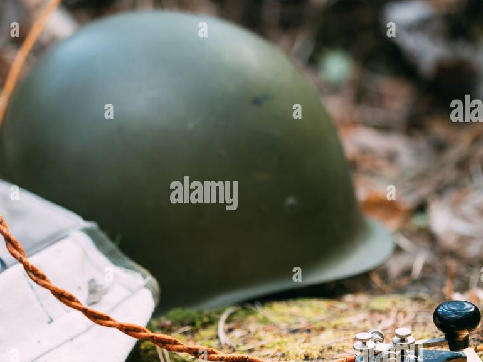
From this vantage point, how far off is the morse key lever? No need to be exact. Looks like 26 inches.
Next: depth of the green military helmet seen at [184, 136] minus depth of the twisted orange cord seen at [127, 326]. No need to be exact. Around 8 inches deeper.
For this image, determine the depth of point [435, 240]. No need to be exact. 43 inches from the camera.
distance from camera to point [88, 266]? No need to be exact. Maybe 31 inches.
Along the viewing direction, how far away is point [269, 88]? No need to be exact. Roughly 36 inches from the viewpoint.
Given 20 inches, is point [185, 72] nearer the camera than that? no
